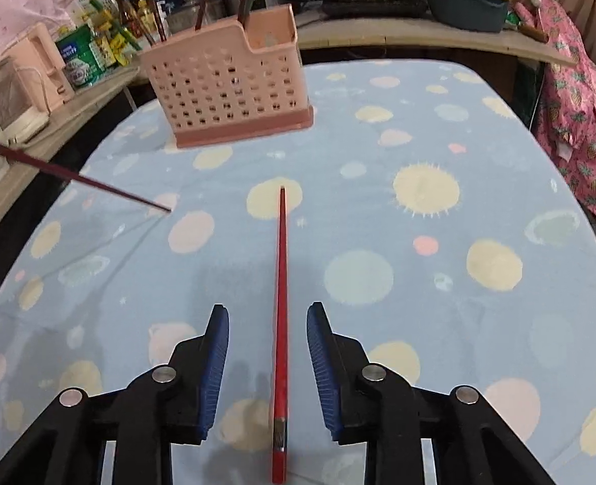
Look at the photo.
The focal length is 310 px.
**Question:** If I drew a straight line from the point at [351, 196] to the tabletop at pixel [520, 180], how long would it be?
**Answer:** The distance is about 17.5 centimeters.

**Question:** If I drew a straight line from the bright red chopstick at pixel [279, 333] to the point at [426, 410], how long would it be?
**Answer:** The distance is about 13.7 centimeters.

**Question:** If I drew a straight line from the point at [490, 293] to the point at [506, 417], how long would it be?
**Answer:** The distance is about 8.6 centimeters.

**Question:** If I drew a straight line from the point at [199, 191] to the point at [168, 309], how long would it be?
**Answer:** The distance is about 13.7 centimeters.

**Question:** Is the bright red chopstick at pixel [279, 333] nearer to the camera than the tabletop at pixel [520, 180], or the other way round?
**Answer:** The bright red chopstick, by the look of it.

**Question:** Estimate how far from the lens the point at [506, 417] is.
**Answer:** Looks like 13.4 centimeters.

